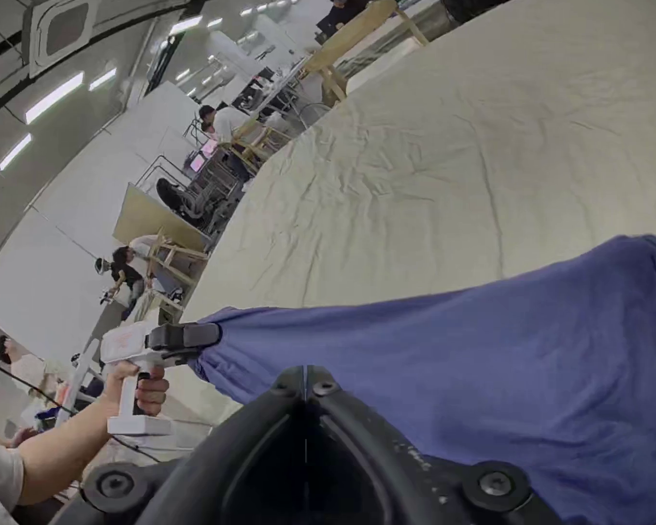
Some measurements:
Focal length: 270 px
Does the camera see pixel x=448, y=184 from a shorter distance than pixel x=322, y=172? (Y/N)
Y
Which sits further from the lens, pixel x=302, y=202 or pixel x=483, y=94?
Pixel x=302, y=202
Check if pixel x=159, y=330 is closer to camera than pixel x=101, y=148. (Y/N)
Y
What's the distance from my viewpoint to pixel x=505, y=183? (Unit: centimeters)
About 27.5 cm
